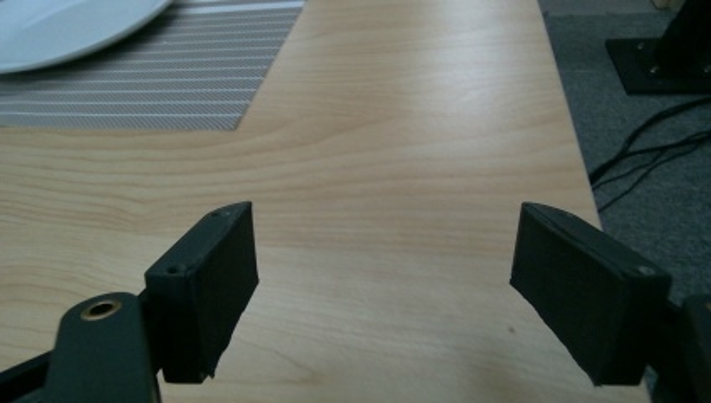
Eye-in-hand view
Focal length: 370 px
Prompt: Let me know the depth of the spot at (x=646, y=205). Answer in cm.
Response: Around 89.9 centimetres

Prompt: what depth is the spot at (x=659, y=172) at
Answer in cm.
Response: Around 95.0 centimetres

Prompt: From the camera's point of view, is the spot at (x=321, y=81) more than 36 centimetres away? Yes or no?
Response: No

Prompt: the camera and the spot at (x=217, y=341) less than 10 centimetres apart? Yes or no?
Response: Yes

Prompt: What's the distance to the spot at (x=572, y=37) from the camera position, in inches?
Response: Around 53.5 inches

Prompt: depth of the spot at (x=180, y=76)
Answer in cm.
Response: Around 25.8 centimetres

